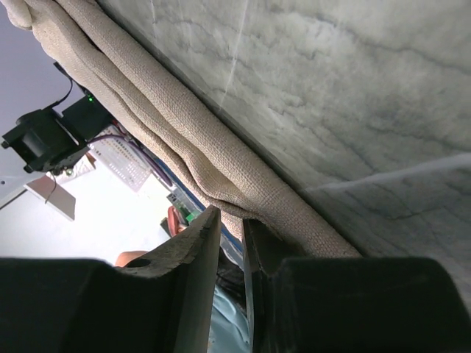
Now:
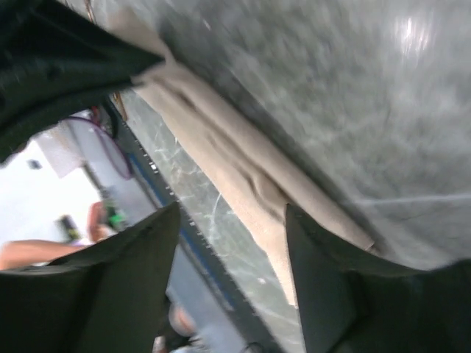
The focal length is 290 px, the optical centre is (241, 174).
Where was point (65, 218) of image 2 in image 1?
[165, 221]
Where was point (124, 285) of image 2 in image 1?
on the gripper
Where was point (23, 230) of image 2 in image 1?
[136, 237]
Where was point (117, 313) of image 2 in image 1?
on the gripper
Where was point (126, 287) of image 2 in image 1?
on the gripper
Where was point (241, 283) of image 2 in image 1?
hidden
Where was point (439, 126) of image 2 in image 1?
out of view
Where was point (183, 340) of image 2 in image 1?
hidden
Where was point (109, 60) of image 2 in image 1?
out of view
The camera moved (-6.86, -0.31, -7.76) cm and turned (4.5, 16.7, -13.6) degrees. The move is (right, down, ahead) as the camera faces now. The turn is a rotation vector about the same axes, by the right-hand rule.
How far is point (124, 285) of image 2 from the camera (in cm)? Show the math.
In image 1: it moves with the camera, so can't triangulate
Depth ≈ 8.0 cm
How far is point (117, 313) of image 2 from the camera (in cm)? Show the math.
In image 1: it moves with the camera, so can't triangulate
Depth ≈ 7.6 cm
